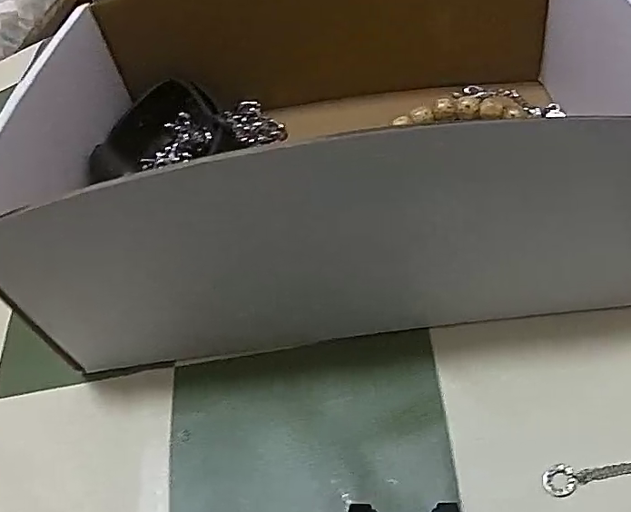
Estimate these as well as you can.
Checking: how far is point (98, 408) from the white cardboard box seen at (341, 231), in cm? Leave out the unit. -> 9.3
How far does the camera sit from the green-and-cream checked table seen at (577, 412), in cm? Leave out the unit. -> 12.4
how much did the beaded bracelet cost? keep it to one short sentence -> i can't tell its price from a photo.
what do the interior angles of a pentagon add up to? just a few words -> 540 degrees
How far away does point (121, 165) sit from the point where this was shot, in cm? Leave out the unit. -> 16.7
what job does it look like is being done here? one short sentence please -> it looks like jewellery is being sorted or put into a box.
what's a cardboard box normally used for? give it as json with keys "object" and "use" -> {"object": "cardboard box", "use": "storing or carrying things"}
